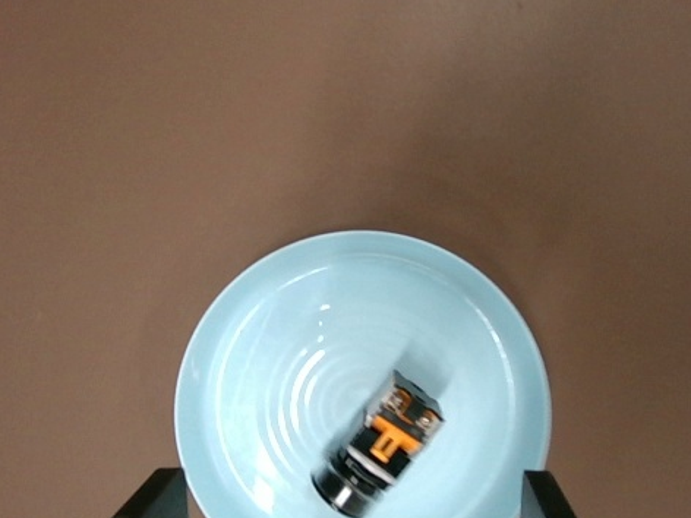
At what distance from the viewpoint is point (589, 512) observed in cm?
28.6

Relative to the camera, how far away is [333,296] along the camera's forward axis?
0.287 meters

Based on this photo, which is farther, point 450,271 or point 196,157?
point 196,157

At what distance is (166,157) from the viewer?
0.993 feet

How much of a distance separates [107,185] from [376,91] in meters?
0.147

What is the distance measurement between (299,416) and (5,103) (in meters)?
0.222

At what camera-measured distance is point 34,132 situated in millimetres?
308

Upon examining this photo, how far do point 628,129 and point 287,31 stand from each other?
0.182 m

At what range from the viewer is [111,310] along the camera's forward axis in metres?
0.306

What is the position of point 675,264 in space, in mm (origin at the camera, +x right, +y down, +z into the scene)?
(172, 3, 282)

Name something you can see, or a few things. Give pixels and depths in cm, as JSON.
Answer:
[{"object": "blue plate", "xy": [233, 370], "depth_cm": 29.2}, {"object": "orange switch", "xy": [379, 451], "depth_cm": 25.9}]

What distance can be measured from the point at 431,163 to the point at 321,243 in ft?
0.232

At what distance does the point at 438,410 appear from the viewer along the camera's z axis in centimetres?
27.1

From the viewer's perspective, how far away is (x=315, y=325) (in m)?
0.289

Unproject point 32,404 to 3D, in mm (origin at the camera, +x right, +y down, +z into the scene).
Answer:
(-165, 78, 309)

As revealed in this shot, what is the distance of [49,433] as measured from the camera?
0.309 meters

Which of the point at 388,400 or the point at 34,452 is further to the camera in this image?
the point at 34,452
